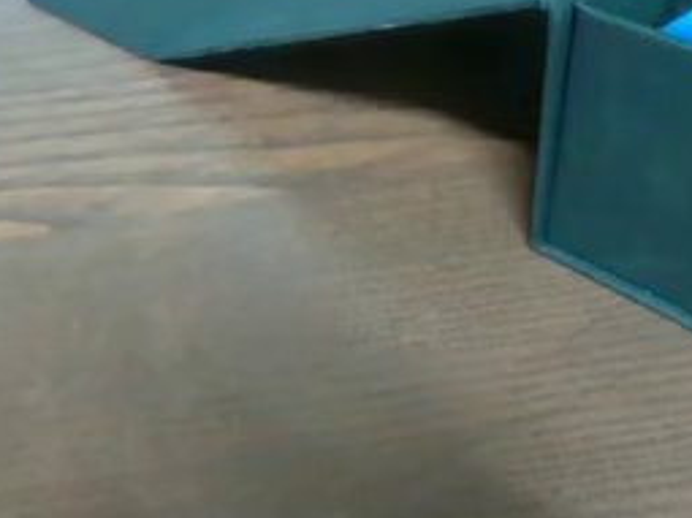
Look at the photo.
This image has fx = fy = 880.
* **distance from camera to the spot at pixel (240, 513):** 215 mm
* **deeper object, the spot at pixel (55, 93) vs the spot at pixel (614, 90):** The spot at pixel (55, 93)
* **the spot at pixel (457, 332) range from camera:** 247 mm
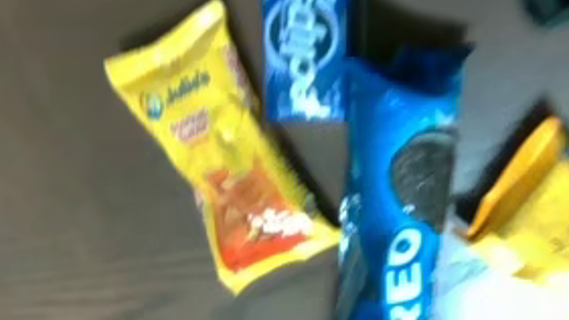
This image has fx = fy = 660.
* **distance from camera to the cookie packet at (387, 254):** 269 mm
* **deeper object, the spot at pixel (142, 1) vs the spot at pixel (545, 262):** The spot at pixel (142, 1)
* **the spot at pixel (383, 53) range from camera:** 290 mm
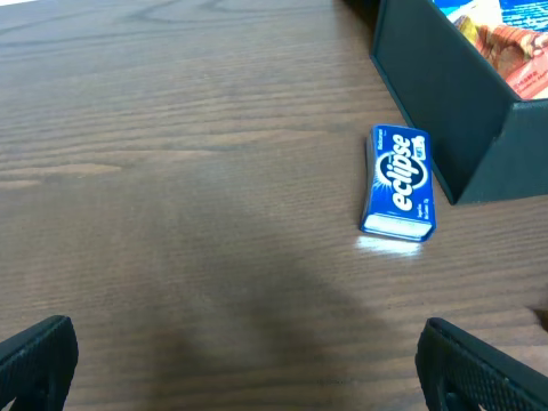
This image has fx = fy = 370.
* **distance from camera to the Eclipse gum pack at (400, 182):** 229 mm
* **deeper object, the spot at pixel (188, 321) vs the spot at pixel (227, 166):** The spot at pixel (227, 166)
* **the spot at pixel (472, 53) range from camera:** 213 mm
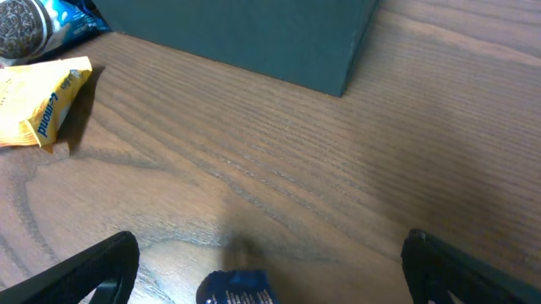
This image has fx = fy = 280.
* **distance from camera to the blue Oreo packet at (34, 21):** 197 mm
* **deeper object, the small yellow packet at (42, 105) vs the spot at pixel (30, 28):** The spot at pixel (30, 28)
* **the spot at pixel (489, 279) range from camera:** 65 mm
